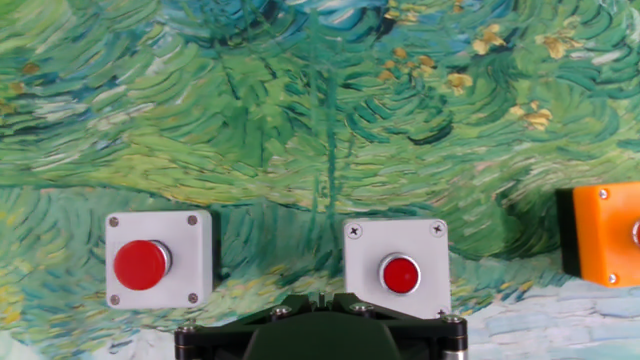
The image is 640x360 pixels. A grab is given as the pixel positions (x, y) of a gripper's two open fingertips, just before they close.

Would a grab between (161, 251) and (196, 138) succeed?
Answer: No

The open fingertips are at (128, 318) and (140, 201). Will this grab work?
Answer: Yes

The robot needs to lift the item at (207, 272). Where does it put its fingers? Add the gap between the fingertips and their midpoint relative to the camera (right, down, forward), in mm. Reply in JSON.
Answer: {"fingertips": [[134, 318], [161, 201]], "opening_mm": 90, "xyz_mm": [-132, 55, 342]}

